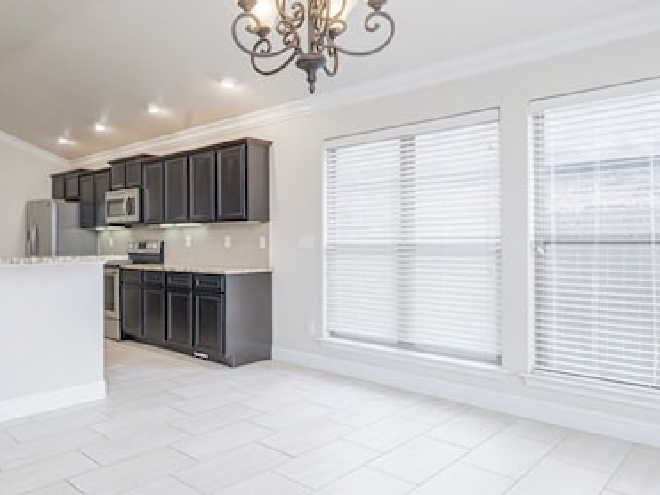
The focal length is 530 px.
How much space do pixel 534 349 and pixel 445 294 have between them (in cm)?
74

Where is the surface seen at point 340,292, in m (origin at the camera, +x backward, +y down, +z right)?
(-4.94, 0.42, 0.07)

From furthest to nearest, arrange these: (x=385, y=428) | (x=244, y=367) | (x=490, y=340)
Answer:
(x=244, y=367), (x=490, y=340), (x=385, y=428)

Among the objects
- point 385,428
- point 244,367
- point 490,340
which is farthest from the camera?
point 244,367

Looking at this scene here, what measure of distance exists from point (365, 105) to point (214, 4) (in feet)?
5.12

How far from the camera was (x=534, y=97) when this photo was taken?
3893 millimetres

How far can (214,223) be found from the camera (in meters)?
5.68

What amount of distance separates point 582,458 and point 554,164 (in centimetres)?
185

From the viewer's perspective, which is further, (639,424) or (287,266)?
(287,266)

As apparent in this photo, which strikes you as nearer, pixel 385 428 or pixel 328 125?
pixel 385 428

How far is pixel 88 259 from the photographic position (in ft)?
11.1

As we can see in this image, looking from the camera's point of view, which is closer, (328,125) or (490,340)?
(490,340)

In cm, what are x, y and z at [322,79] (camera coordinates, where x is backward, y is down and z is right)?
(-473, -144, -9)

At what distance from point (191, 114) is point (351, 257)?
7.83ft

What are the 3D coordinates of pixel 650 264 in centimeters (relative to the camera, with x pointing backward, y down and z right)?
(-353, 11, 185)

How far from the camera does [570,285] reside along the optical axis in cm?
380

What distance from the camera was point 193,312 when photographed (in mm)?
5196

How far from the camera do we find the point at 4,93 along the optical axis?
564 centimetres

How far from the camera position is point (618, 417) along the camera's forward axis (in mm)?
3547

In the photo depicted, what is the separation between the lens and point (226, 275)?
194 inches

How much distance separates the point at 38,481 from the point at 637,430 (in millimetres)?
3396

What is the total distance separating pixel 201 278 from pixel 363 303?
5.22ft

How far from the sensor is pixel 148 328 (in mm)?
5705
